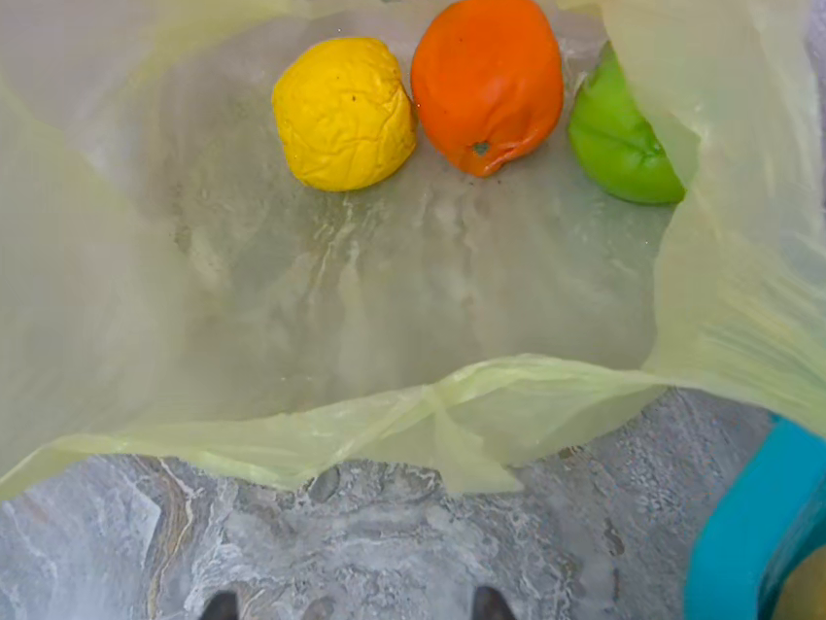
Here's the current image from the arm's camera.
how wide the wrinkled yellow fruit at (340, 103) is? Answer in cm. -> 6.2
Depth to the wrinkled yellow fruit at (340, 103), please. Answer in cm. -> 29.4
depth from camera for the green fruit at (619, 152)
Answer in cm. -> 28.2
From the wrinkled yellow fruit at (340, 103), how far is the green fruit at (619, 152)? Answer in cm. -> 12.3
